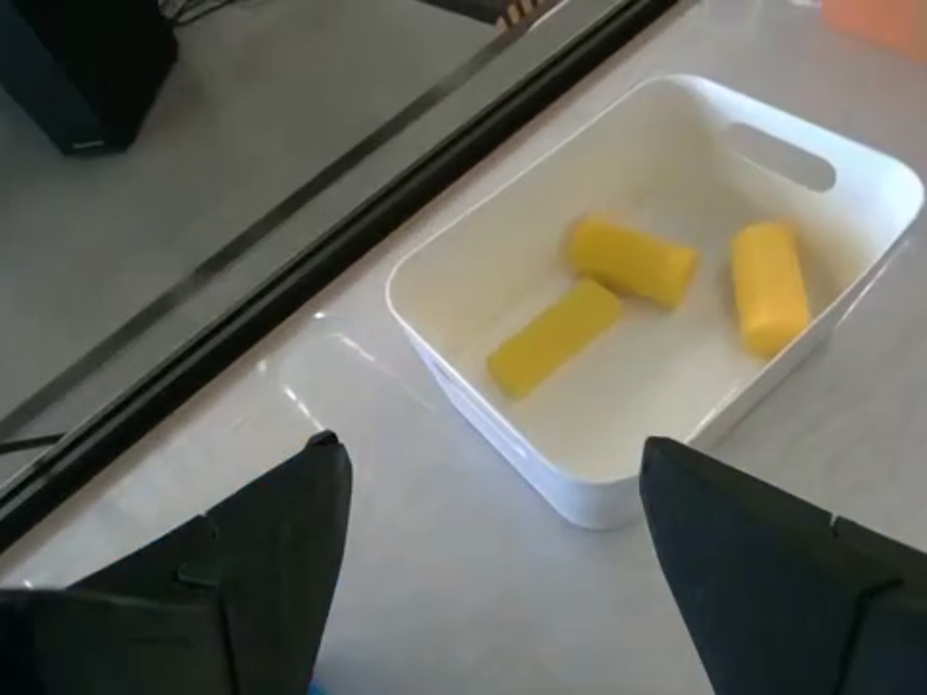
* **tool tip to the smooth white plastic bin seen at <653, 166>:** 11.1 in.
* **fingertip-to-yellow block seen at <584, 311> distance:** 9.1 in.
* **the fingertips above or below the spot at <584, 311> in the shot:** Below.
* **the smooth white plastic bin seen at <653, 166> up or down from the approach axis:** Up.
